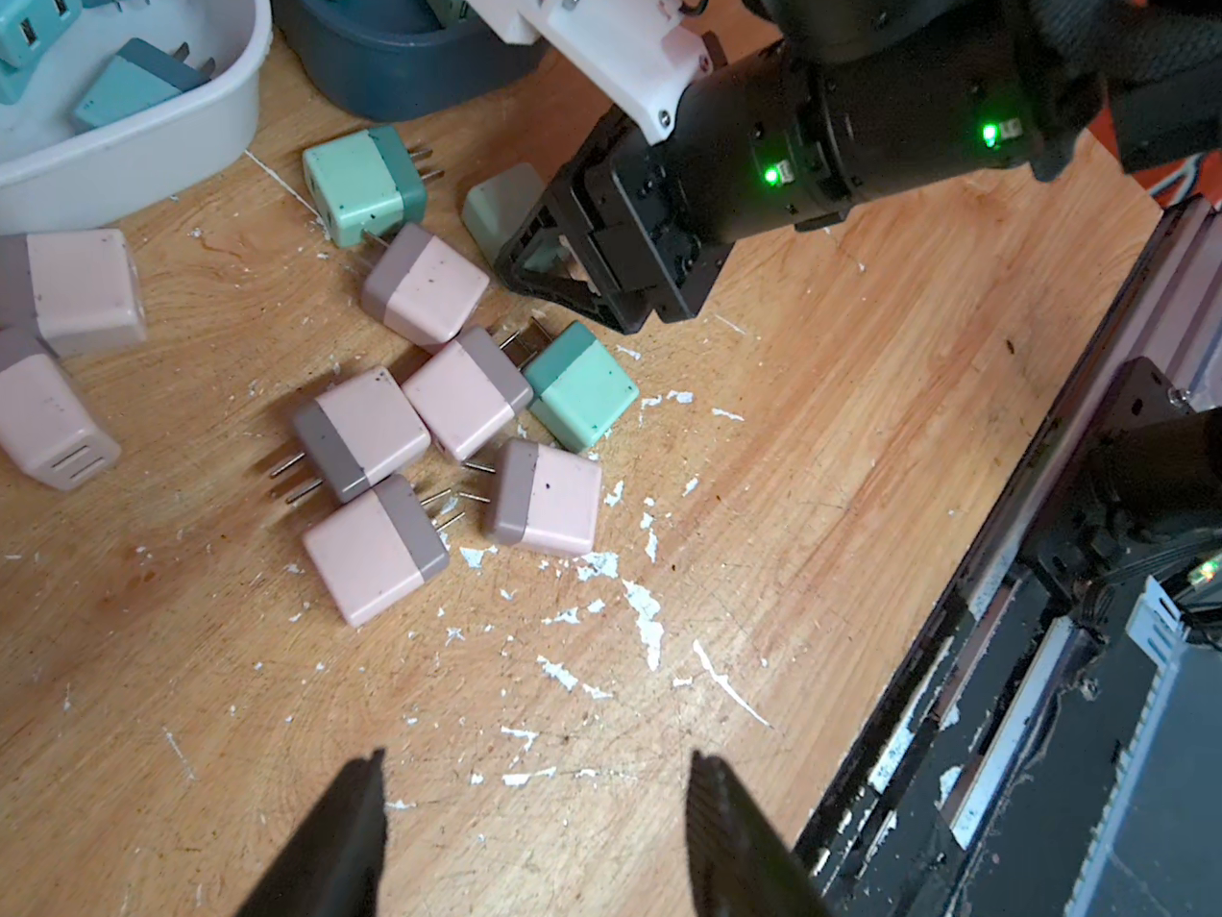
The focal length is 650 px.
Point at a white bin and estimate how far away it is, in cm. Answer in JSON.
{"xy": [20, 185], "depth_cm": 22.3}
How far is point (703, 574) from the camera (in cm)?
31.5
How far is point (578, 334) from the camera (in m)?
0.303
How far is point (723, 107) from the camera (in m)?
0.222
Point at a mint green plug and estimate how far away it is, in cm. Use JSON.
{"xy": [584, 388], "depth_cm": 29.5}
